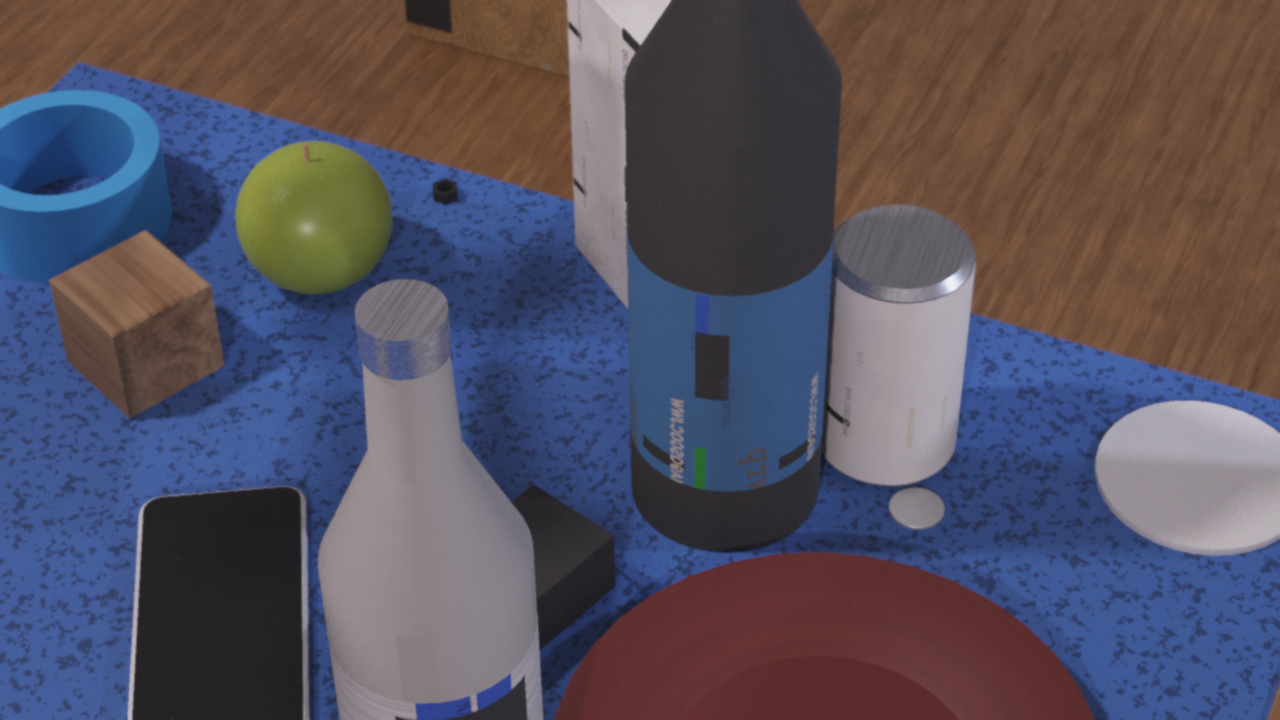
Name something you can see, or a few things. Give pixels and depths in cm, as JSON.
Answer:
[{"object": "bottle", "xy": [425, 542], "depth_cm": 83.2}, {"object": "nut", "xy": [445, 191], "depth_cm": 131.8}]

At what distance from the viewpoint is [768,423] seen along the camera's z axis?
1072mm

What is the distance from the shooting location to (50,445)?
1.178 metres

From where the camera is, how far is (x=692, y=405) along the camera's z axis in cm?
106.5

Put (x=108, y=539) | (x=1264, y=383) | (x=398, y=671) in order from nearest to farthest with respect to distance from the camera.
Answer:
(x=398, y=671), (x=108, y=539), (x=1264, y=383)

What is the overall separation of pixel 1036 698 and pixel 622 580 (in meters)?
0.194

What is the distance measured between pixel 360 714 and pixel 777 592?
0.848 feet

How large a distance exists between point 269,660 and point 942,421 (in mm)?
322

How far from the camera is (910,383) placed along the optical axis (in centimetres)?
110.4

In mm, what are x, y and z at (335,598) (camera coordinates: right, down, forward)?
(-105, 82, 854)

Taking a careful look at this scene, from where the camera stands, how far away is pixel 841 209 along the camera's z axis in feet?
8.497

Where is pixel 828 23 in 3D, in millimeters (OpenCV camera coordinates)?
(217, -387, 2838)

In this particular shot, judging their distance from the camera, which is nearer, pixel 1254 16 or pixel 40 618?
pixel 40 618

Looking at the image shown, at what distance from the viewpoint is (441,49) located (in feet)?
9.211

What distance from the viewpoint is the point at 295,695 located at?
1053 mm

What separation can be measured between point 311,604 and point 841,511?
0.808 ft

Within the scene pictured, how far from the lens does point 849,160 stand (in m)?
2.651

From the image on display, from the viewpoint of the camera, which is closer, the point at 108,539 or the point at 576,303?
the point at 108,539
